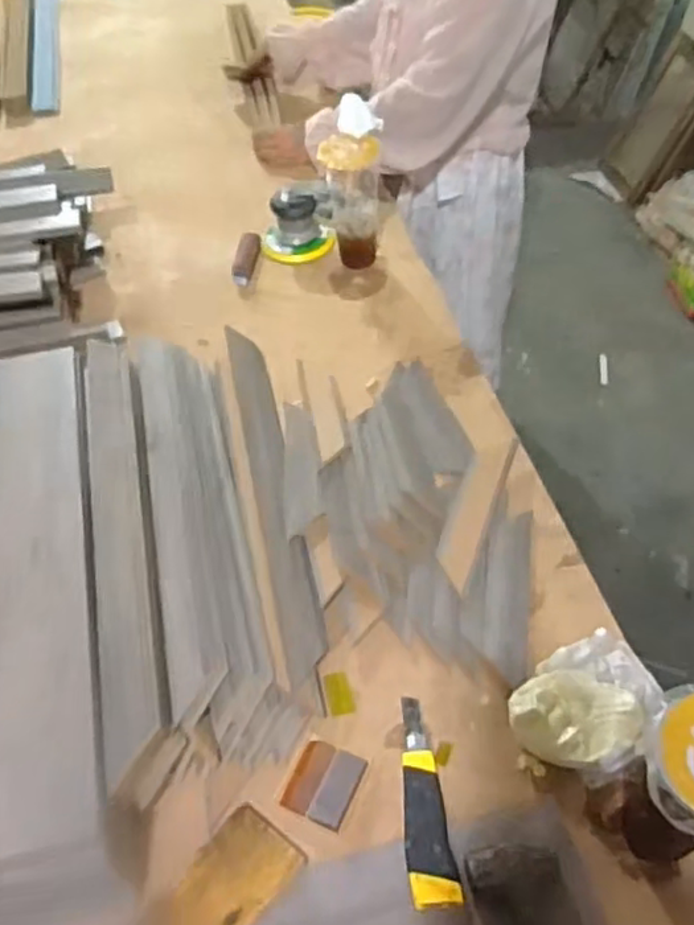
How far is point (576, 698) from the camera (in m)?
0.684
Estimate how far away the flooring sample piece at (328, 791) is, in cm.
68.2
